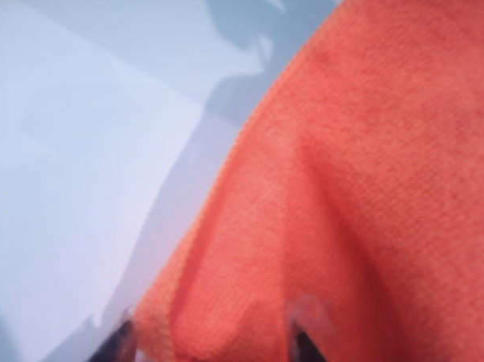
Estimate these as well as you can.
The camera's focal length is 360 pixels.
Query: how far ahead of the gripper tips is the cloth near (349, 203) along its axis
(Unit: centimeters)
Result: Estimated 4.1cm.
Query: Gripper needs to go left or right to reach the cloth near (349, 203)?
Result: Confirmed: right.
